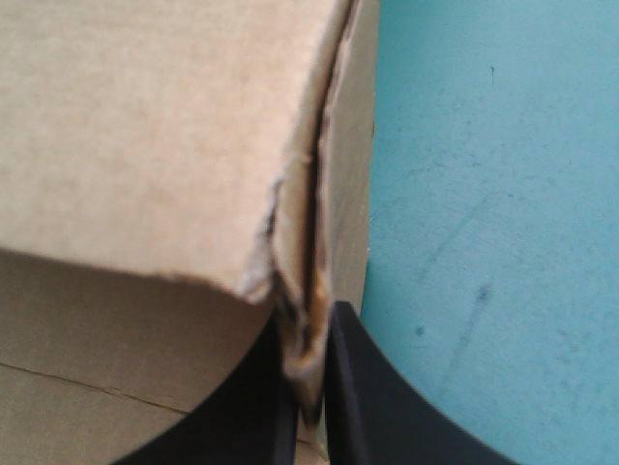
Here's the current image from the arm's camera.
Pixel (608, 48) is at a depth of 30 centimeters.
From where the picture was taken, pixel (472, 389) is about 23 centimeters away.
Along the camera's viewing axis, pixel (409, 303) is 25 centimeters out.
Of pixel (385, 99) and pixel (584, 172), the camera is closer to pixel (584, 172).
